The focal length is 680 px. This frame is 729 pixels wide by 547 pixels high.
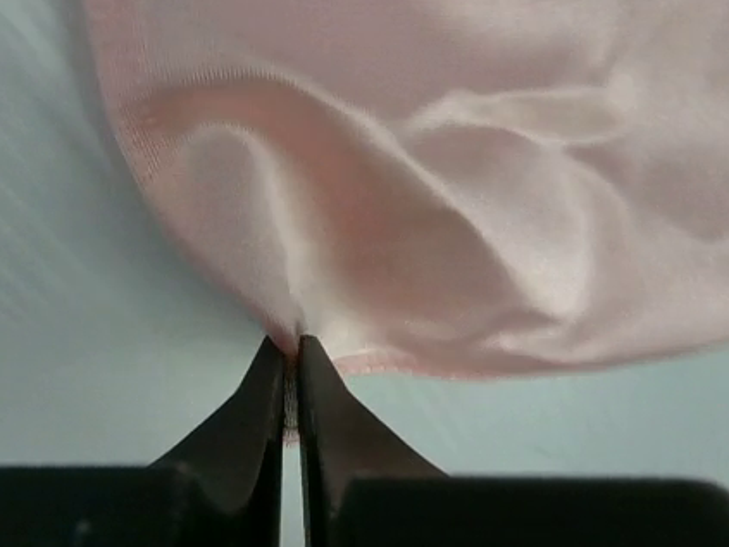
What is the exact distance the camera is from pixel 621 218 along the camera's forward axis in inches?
6.19

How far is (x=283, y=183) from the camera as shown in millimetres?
128

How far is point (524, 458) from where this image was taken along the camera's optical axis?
22.2 cm

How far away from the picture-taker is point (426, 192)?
13.6cm

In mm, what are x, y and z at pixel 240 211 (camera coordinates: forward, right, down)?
(129, -24, -12)

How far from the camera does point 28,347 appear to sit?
144 mm

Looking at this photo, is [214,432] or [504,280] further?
[504,280]

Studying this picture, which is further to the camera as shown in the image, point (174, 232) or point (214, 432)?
point (174, 232)

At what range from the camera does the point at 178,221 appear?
0.422ft

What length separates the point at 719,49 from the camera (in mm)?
136

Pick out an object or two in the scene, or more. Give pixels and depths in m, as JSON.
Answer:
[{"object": "cloth", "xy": [442, 163], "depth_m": 0.134}]

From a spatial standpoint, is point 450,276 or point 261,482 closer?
point 261,482

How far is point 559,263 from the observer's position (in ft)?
0.52

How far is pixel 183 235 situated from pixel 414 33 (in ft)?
0.19

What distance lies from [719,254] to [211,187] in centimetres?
12.6

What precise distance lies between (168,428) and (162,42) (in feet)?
0.34

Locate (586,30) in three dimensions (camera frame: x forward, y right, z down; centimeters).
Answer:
(12.5, 4.0, -4.4)
